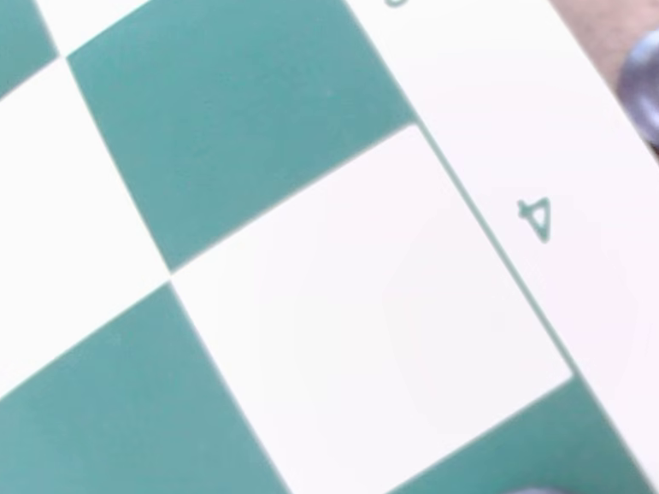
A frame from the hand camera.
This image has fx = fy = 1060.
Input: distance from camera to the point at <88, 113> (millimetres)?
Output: 140 millimetres.
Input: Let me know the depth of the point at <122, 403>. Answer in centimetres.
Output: 13.1 centimetres.
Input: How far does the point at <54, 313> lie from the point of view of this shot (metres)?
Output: 0.135 metres.
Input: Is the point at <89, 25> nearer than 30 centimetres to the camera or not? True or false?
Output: True.
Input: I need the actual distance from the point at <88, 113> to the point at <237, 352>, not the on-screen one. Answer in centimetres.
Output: 4.0 centimetres.
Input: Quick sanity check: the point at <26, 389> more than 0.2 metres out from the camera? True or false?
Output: False.
